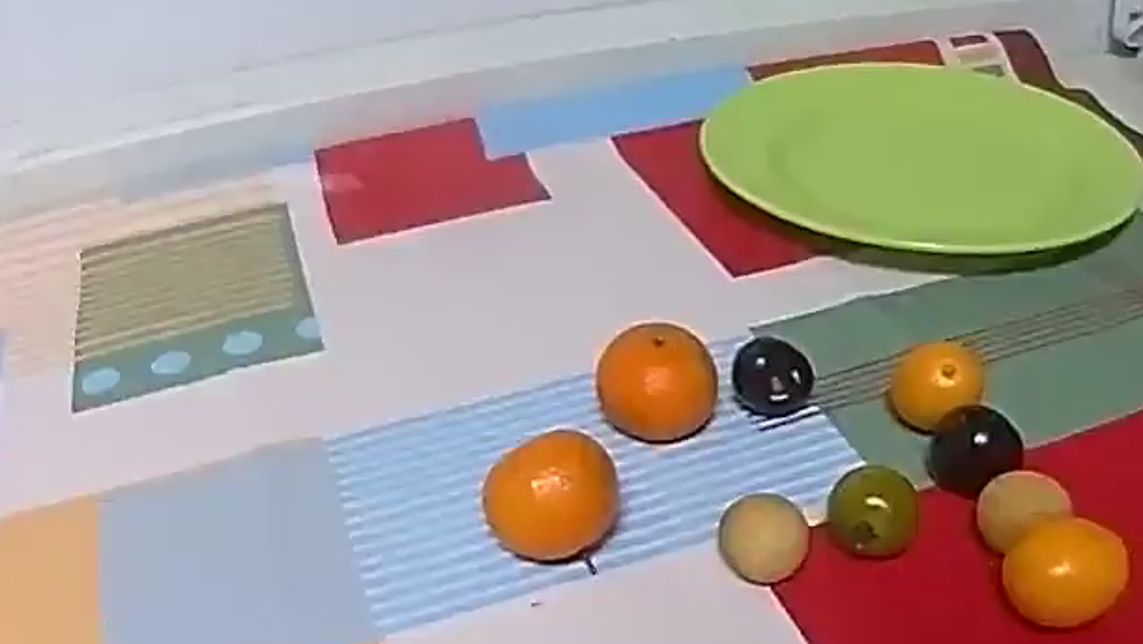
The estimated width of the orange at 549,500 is 4 centimeters.
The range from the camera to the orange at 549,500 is 32 centimeters.
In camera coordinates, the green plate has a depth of 57 centimeters.
